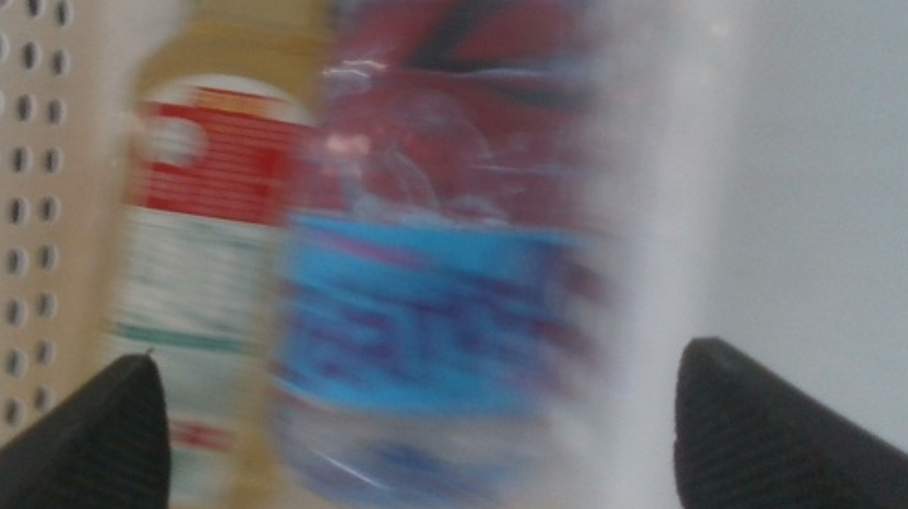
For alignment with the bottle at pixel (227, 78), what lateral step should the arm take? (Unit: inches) left by 2.0 in
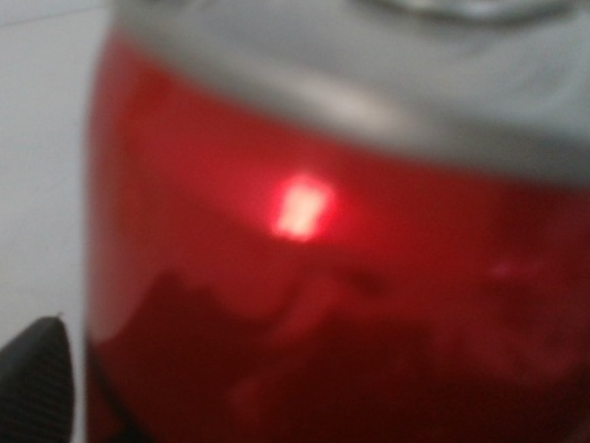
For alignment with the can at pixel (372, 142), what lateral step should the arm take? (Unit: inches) right by 2.9 in
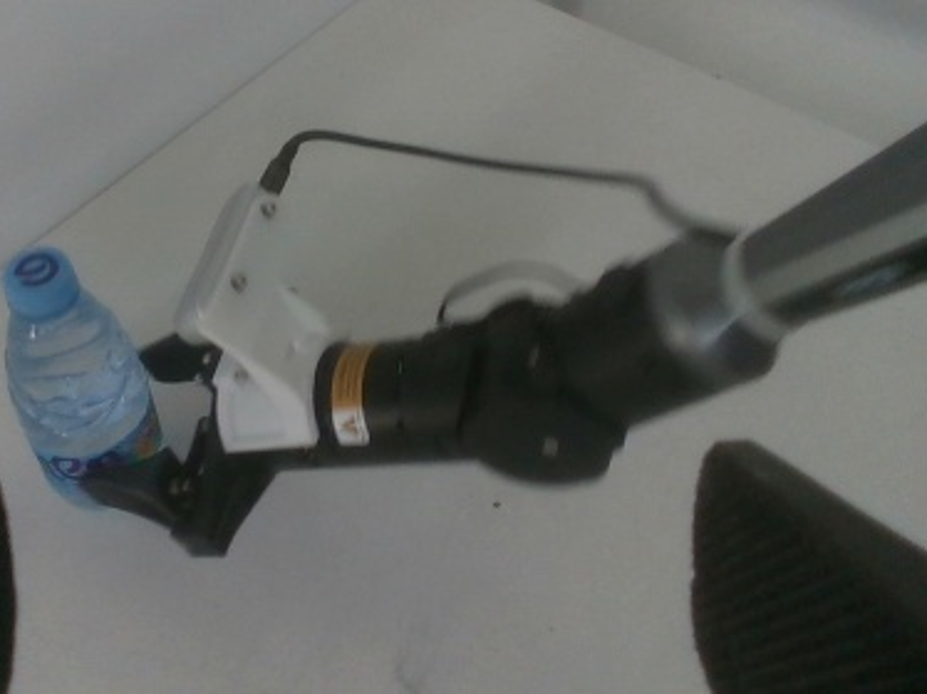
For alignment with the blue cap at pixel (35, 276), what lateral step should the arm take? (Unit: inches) left by 4.9 in
